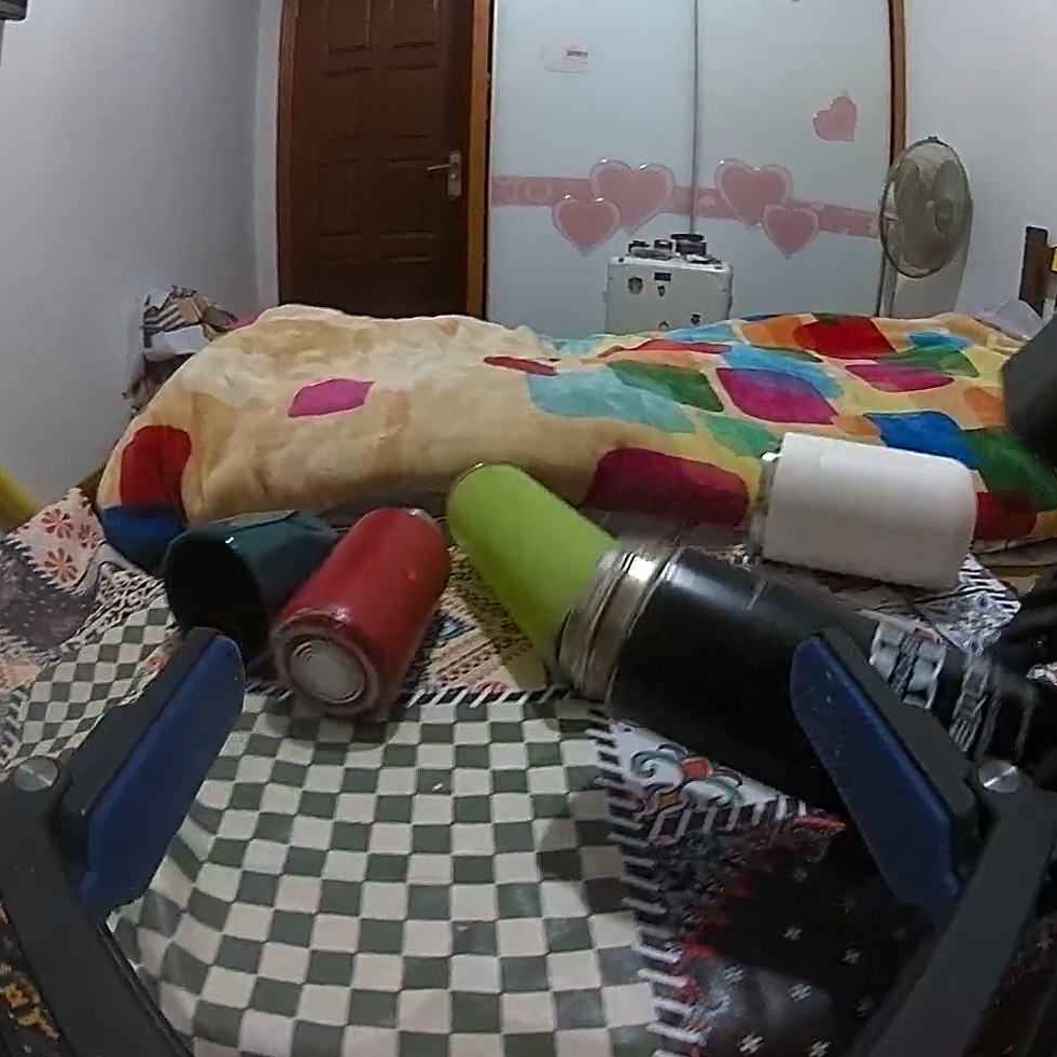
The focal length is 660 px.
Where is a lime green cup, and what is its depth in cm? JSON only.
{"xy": [530, 550], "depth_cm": 32.1}
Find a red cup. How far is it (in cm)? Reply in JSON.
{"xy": [363, 609], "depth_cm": 26.6}
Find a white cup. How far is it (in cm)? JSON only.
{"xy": [870, 517], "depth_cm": 35.1}
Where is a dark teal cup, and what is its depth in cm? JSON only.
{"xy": [228, 576], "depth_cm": 29.5}
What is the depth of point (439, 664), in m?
0.314
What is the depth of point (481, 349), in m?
1.038
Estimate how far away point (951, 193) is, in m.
1.558
